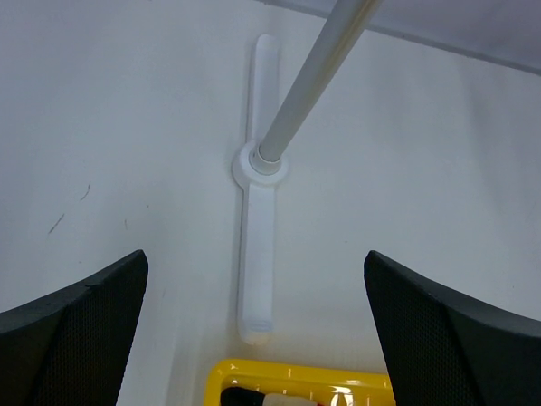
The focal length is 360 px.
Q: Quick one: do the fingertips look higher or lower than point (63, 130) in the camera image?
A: In the camera image, the fingertips appear lower than point (63, 130).
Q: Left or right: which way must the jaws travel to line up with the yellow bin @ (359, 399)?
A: Hmm, right.
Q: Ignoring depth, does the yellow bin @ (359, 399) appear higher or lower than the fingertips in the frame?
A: In the frame, the yellow bin @ (359, 399) appears lower than the fingertips.
